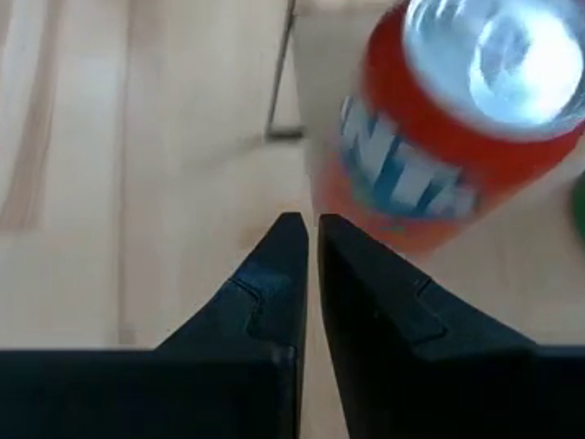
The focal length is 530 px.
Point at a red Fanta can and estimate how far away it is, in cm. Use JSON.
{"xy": [482, 79], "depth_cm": 13.2}
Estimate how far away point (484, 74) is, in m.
0.133
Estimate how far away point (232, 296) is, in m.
0.070
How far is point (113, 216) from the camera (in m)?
0.381
